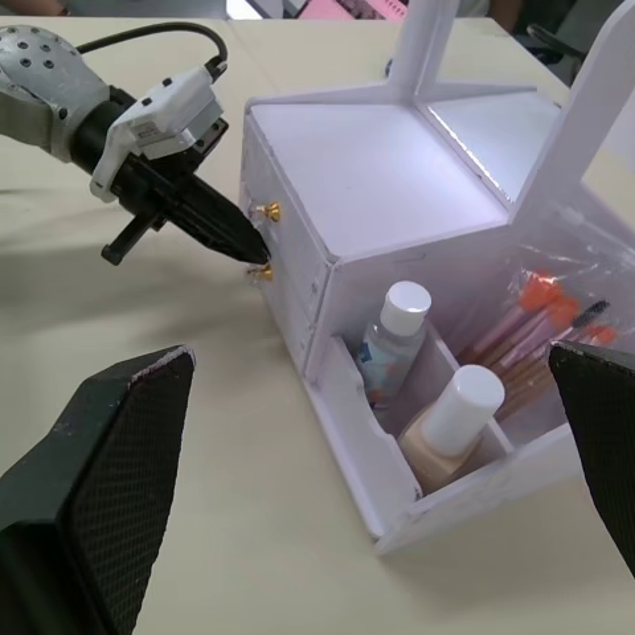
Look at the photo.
Would you mind estimating how wide the beige bottle @ <441, 437> is?
1) 5.9 centimetres
2) 0.6 centimetres
3) 2.7 centimetres
4) 1.3 centimetres

3

So how far away from us is the gold knob @ <270, 211> in this picture?
1) 48.3 centimetres
2) 32.3 centimetres

2

